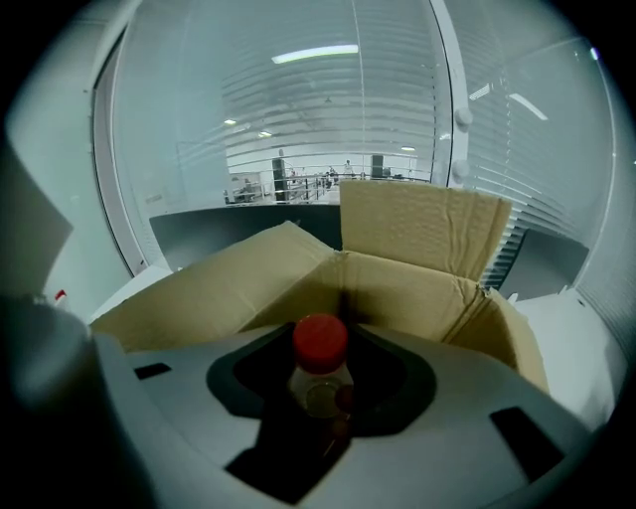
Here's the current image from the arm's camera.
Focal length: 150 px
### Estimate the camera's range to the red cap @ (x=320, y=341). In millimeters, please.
84

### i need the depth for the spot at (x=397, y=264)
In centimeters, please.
16.3

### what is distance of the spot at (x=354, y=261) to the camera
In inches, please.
7.6

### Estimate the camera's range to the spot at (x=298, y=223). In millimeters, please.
272

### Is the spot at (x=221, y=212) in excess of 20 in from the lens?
no

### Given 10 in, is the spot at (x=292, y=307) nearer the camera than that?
yes

